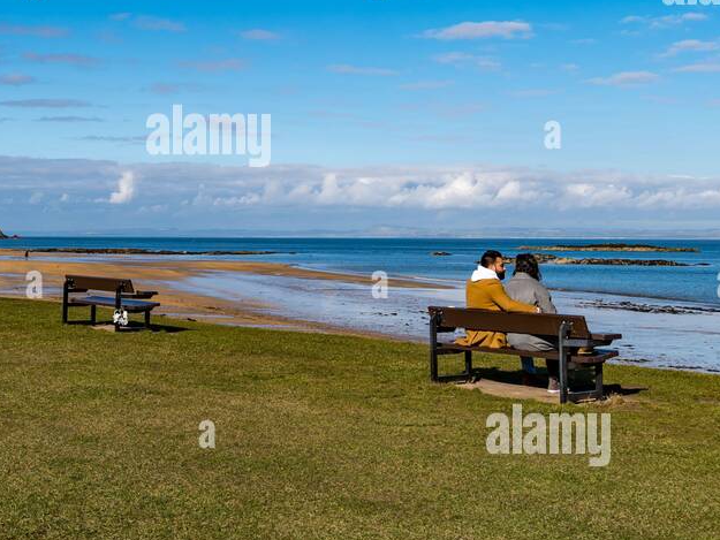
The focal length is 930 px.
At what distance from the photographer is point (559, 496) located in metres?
8.31

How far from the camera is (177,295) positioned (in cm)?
3851

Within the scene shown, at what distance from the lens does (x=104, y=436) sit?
31.6ft

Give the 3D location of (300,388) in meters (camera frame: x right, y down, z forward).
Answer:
(-0.88, 1.68, 13.39)

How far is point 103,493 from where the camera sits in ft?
24.9

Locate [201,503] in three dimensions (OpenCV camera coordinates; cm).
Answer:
(-128, 185, 745)

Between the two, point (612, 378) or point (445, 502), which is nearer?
point (445, 502)

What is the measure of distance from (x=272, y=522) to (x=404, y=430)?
3773 millimetres

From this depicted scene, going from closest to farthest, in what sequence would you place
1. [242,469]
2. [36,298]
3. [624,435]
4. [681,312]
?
[242,469], [624,435], [36,298], [681,312]

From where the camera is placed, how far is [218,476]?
8.31 m

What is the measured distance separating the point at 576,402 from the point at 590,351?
0.70 m

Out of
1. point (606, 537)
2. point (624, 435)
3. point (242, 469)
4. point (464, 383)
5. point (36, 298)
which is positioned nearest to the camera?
point (606, 537)

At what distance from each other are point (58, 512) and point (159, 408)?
4267mm

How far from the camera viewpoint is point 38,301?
26.1 metres

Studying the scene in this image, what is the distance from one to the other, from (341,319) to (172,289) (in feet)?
49.8

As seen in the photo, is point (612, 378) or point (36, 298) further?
point (36, 298)

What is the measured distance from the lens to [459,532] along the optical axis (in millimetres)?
7195

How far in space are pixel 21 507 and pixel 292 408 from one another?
5.05 m

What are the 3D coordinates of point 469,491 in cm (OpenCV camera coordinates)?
(88, 186, 831)

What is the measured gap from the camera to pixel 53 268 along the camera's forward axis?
56.4 meters

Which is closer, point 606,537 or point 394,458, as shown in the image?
point 606,537

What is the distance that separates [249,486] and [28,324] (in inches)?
525

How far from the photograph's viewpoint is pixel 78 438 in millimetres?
9495
